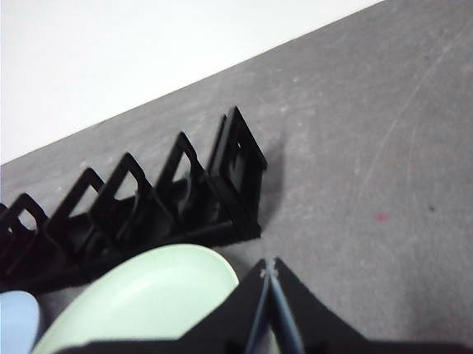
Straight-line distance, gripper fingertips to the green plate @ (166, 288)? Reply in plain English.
Right now, the green plate @ (166, 288) is 0.224 meters from the gripper tips.
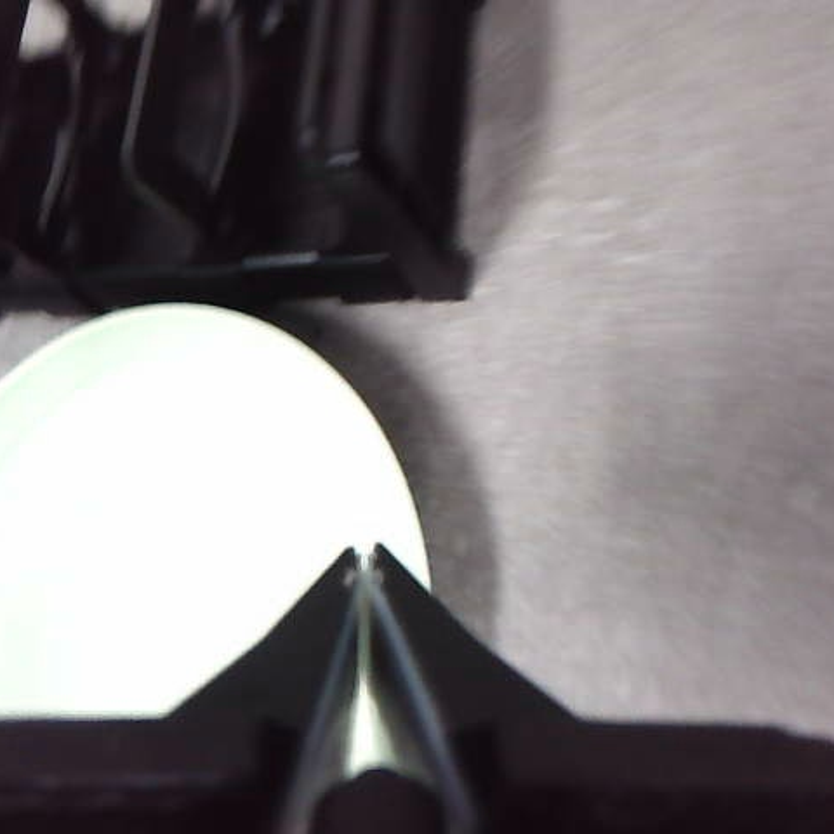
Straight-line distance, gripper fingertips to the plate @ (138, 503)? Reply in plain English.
Right now, the plate @ (138, 503) is 0.153 meters from the gripper tips.
